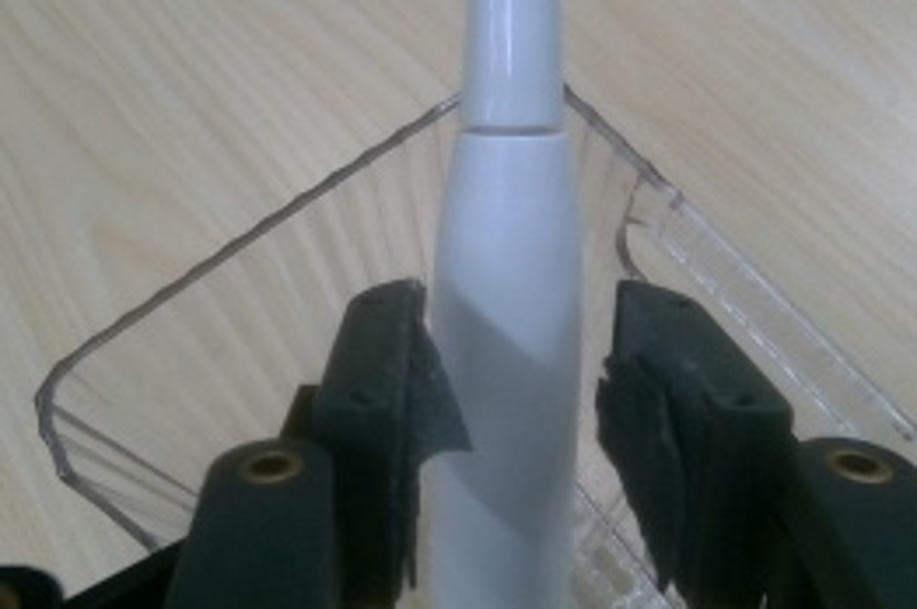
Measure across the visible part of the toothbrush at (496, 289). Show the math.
Physical size ~ 1.7 cm
Opposite edges: (435, 289), (579, 291)
Size in pixels = sqrt((579 - 435)**2 + (291 - 289)**2) = 144 px
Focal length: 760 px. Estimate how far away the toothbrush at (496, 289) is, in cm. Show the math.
Depth = focal length * physical size / size in pixels = 760 * 1.7 / 144 = 9.0 cm
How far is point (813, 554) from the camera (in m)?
0.063
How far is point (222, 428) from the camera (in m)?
0.213
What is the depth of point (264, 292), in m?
0.233
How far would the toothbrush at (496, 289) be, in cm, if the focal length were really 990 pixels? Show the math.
Depth = focal length * physical size / size in pixels = 990 * 1.7 / 144 = 11.7 cm
